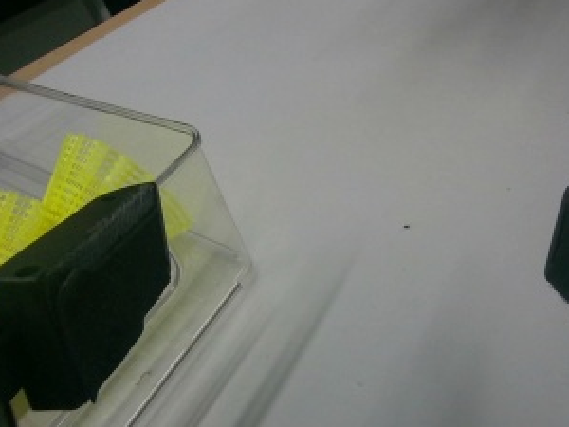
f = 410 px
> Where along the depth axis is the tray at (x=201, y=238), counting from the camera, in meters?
I'd say 0.165m.
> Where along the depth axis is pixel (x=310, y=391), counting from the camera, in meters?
I'd say 0.150m.
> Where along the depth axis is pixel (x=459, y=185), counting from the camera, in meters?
I'd say 0.204m.
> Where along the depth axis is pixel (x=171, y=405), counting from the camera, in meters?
I'd say 0.159m.
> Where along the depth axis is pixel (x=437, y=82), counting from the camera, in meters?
I'd say 0.275m.
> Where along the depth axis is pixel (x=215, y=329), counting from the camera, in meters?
I'd say 0.178m.
